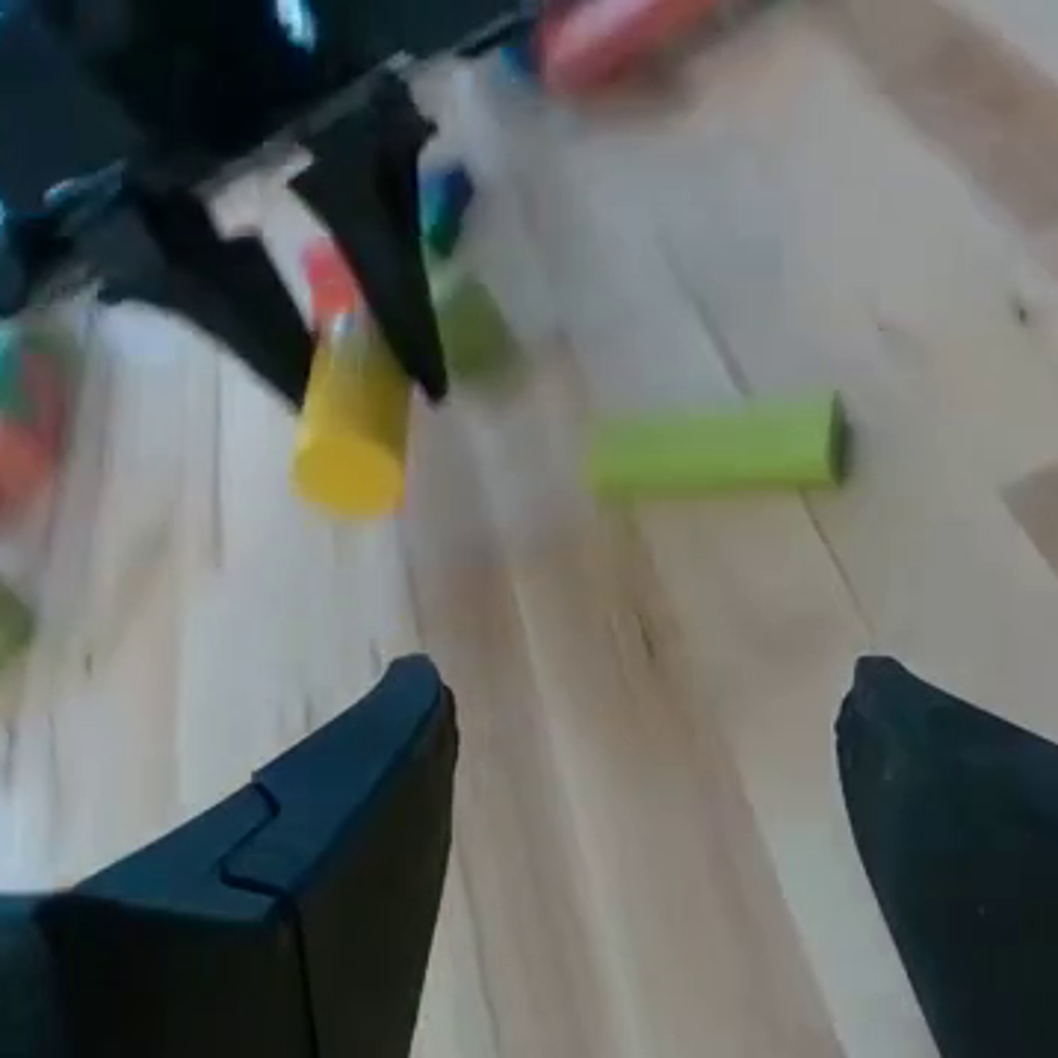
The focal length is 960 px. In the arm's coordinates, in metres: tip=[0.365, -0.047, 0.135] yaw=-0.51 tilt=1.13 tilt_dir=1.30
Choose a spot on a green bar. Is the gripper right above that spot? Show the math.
Green bar: pixel (766, 444)
Going straight down, the gripper lands at: (882, 1000)
Offset right in the image ≈ 0.004 m
Offset up in the image ≈ 0.135 m
Image right, in the arm's axes = (cos(yaw), sin(yaw)) = (cos(-0.51), sin(-0.51)) = (0.873, -0.488)
Image up, in the arm's axes = (-sin(yaw), cos(yaw)) = (0.488, 0.873)
Move = offset right · image right + offset up · image up = 0.004 · (0.873, -0.488) + 0.135 · (0.488, 0.873) = (0.069, 0.116) m
Target = tip + move = (0.365, -0.047) + (0.069, 0.116) = (0.434, 0.069) m
Distance to move = √(0.069² + 0.116²) = 0.135 m
Lined up (within 0.02 m)? 0.135 ≥ 0.02, so no
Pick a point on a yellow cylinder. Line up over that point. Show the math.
Yellow cylinder: pixel (353, 424)
Going straight down, the gripper lands at: (882, 1000)
Offset right in the image ≈ -0.092 m
Offset up in the image ≈ 0.134 m
Image right, in the arm's axes = (cos(yaw), sin(yaw)) = (cos(-0.51), sin(-0.51)) = (0.873, -0.488)
Image up, in the arm's axes = (-sin(yaw), cos(yaw)) = (0.488, 0.873)
Move = offset right · image right + offset up · image up = -0.092 · (0.873, -0.488) + 0.134 · (0.488, 0.873) = (-0.015, 0.162) m
Target = tip + move = (0.365, -0.047) + (-0.015, 0.162) = (0.350, 0.115) m
Distance to move = √((-0.015)² + 0.162²) = 0.163 m
Lined up to begin with (within 0.02 m)? 0.163 ≥ 0.02, so no
